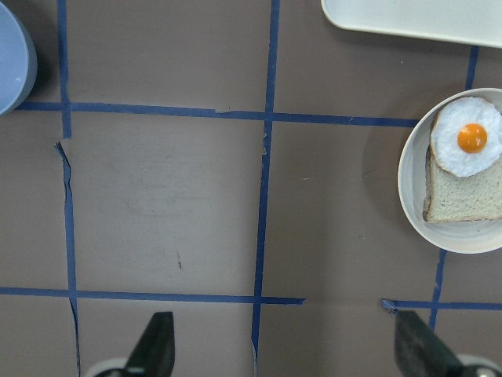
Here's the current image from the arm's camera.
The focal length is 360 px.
* **left or right from the fingertips to the bread seen at <471, 198>:** Right.
* **forward reach from the jaw tips to the bread seen at <471, 198>:** 11 inches.
